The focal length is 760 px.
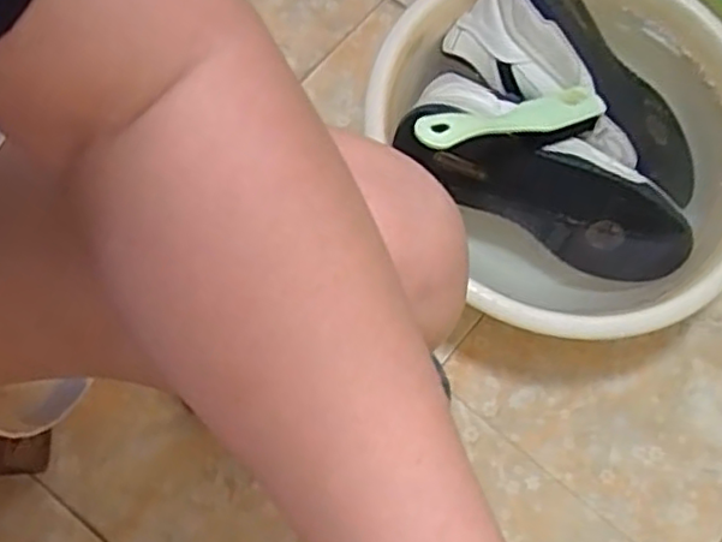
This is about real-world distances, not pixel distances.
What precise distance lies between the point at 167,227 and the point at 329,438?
72mm

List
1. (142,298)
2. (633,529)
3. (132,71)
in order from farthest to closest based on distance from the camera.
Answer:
(633,529), (142,298), (132,71)

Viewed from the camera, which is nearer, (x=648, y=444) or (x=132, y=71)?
(x=132, y=71)

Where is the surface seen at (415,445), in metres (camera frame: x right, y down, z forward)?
(0.015, 0.049, 0.211)

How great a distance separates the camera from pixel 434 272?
29.0cm

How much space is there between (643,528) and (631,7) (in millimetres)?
470

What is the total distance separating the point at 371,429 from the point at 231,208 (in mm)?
71

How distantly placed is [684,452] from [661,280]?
0.549 ft

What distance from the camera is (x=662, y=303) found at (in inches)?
23.48

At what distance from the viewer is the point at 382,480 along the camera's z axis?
205 millimetres

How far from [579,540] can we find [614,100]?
382 mm

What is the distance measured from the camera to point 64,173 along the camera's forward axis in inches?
9.03

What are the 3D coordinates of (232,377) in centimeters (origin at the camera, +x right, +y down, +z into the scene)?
(-3.6, 3.0, 21.3)

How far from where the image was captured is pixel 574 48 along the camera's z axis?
2.058 feet

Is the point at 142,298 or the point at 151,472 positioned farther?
the point at 151,472

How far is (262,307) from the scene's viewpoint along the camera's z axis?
0.208 m

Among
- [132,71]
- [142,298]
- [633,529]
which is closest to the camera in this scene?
[132,71]

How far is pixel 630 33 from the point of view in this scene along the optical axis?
700 mm

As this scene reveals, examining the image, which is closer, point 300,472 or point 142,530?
point 300,472

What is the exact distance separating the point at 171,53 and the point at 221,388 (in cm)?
9.1

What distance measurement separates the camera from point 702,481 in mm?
677

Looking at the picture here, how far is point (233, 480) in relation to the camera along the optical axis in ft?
2.211

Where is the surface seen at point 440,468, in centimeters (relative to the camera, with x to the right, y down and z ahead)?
(2.3, 5.6, 21.4)
